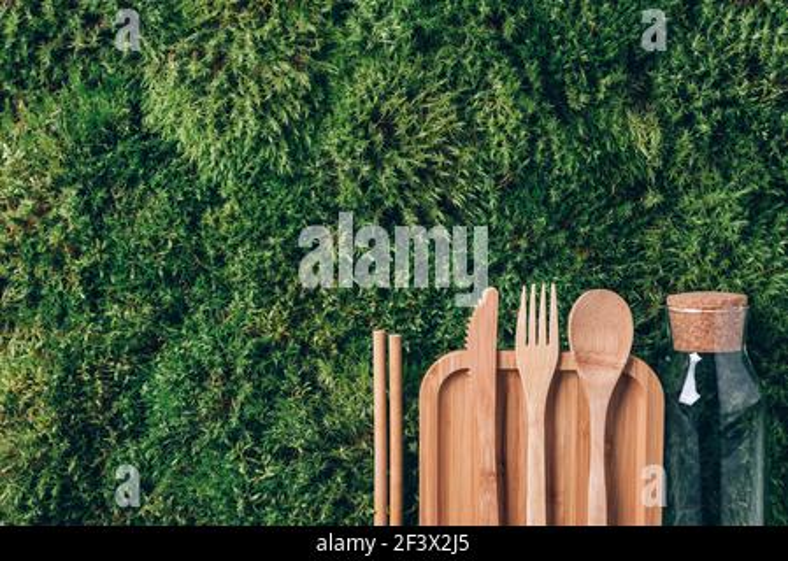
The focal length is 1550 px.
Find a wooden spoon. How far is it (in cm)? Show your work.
Position in the image: (599, 376)
Edges: (595, 525), (601, 290)
Size in the image = √((601 − 595)² + (525 − 290)²) = 235 px
True size ≈ 14.2 cm
Distance from the camera = focal length × true size ÷ size in the image = 1550 × 14.2 ÷ 235 = 93.7 cm
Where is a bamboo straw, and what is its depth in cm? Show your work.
Position in the image: (379, 425)
Edges: (378, 330), (381, 525)
Size in the image = √((381 − 378)² + (525 − 330)²) = 195 px
True size ≈ 12.0 cm
Distance from the camera = focal length × true size ÷ size in the image = 1550 × 12.0 ÷ 195 = 95.4 cm
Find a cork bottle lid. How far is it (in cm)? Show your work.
Position in the image: (708, 321)
Edges: (671, 321), (743, 321)
Size in the image = 743 − 671 = 72 px
True size ≈ 4.3 cm
Distance from the camera = focal length × true size ÷ size in the image = 1550 × 4.3 ÷ 72 = 92.6 cm
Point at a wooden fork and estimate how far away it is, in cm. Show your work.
Position in the image: (536, 391)
Edges: (534, 284), (536, 525)
Size in the image = √((536 − 534)² + (525 − 284)²) = 241 px
True size ≈ 14.6 cm
Distance from the camera = focal length × true size ÷ size in the image = 1550 × 14.6 ÷ 241 = 93.9 cm
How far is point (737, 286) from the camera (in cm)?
96.2
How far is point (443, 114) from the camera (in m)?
0.972
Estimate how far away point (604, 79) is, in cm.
96.3
